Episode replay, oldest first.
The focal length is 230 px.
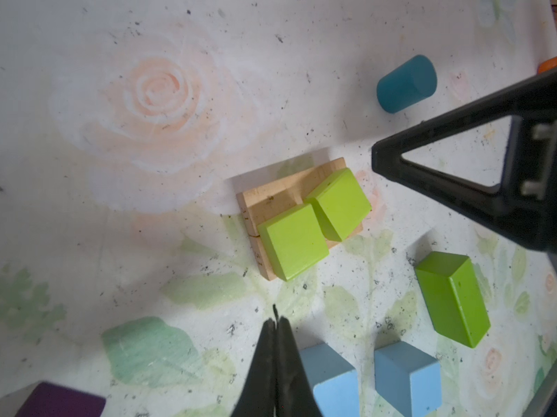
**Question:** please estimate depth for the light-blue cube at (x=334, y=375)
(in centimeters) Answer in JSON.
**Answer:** {"answer_cm": 13.2}

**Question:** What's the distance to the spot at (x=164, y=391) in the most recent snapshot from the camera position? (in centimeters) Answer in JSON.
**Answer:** {"answer_cm": 12.4}

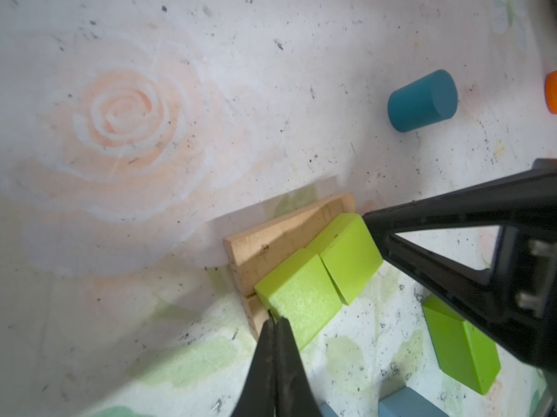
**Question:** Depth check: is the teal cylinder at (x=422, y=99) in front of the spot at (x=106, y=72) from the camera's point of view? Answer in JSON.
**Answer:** {"answer": false}

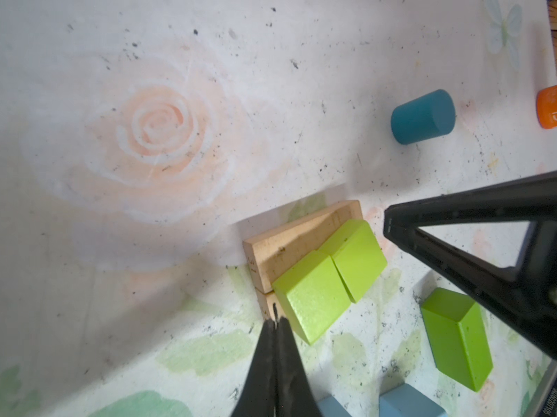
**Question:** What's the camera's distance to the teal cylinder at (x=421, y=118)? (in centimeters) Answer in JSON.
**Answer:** {"answer_cm": 16.2}

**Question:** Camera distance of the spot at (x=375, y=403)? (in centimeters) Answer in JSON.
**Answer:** {"answer_cm": 17.4}

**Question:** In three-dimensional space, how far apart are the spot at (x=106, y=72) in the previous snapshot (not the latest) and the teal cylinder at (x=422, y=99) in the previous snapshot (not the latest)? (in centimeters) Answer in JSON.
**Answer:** {"answer_cm": 17.0}

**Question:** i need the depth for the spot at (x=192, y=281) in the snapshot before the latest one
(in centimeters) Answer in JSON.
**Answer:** {"answer_cm": 11.0}

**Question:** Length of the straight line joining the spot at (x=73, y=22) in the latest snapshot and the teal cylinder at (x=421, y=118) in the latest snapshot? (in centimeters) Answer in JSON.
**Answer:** {"answer_cm": 19.6}

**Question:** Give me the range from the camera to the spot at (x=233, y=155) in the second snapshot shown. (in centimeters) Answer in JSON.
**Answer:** {"answer_cm": 11.8}

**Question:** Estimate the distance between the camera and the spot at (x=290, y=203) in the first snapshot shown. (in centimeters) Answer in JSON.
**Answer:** {"answer_cm": 14.0}

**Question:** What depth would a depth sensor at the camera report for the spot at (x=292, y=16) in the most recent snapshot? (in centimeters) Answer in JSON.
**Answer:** {"answer_cm": 14.1}

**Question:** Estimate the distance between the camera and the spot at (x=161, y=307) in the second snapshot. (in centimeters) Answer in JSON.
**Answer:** {"answer_cm": 10.4}

